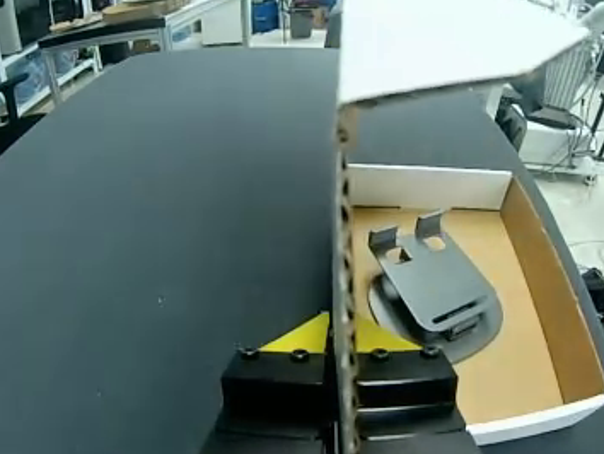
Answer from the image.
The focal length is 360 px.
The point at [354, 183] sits 28.4 cm from the camera.
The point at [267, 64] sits 57.4 cm from the camera.
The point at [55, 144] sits 40.5 cm from the camera.
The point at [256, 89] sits 48.8 cm from the camera.
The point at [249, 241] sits 27.6 cm from the camera.
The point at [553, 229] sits 25.6 cm from the camera.
